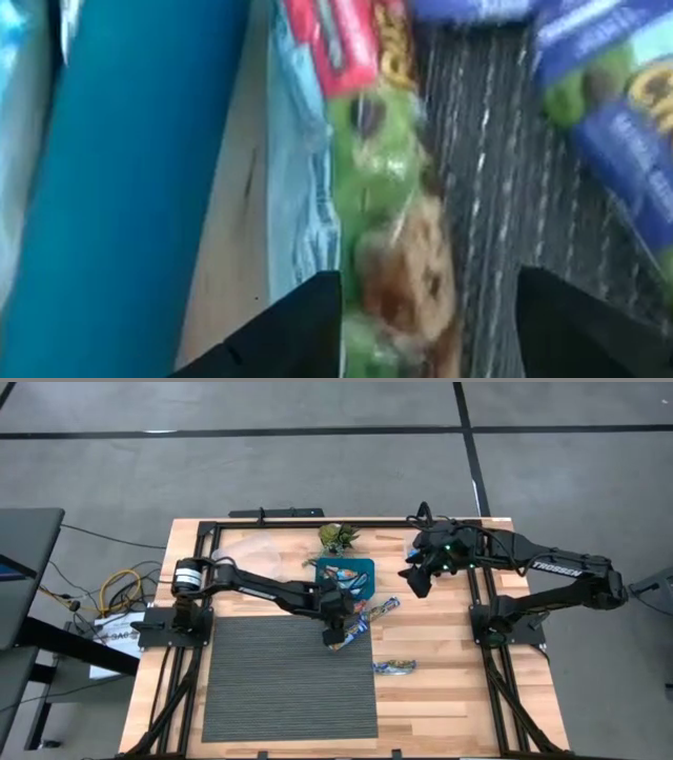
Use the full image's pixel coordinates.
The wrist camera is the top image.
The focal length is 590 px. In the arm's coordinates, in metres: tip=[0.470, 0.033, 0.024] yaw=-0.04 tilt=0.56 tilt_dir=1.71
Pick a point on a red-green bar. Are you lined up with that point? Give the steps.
Red-green bar: at (384, 209)
Spot straight below the gripper: (433, 298)
Error right in the image ~ -0.009 m
Error up in the image ~ 0.017 m
Image right, in the arm's axes = (cos(yaw), sin(yaw)) = (cos(-0.04), sin(-0.04)) = (0.999, -0.040)
Image up, in the arm's axes = (-sin(yaw), cos(yaw)) = (0.040, 0.999)
Move = error right * image right + error up * image up = -0.009 * (0.999, -0.040) + 0.017 * (0.040, 0.999) = (-0.008, 0.017) m
Target = tip + move = (0.470, 0.033) + (-0.008, 0.017) = (0.462, 0.050) m
Distance to move = sqrt((-0.008)**2 + 0.017**2) = 0.019 m
Lined up (within 0.02 m)? 0.019 < 0.02, so yes
